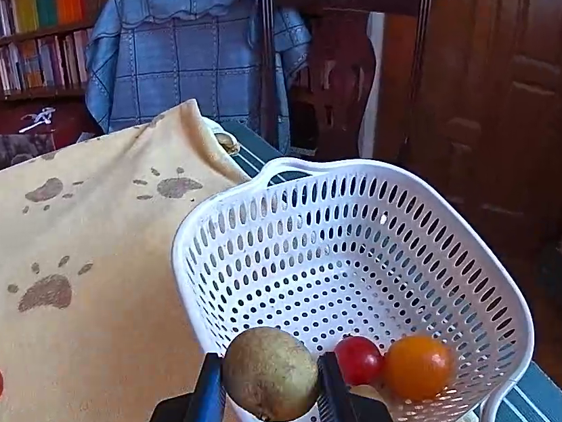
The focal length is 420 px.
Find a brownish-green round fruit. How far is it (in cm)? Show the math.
Location: (268, 372)
Opposite edges: (227, 347), (314, 401)
Size in the image = sqrt((314 - 227)^2 + (401 - 347)^2) = 102 px
Real size: about 2.8 cm
Distance = focal length * real size / size in the image = 420 * 2.8 / 102 = 11.5 cm
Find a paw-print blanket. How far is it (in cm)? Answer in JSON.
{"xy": [38, 271], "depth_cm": 30.0}
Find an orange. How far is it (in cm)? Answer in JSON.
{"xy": [418, 363], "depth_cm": 21.2}
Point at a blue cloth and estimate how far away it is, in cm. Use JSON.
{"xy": [178, 35], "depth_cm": 96.7}
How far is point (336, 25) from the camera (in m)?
0.852
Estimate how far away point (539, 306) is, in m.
1.206
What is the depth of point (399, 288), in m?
0.271
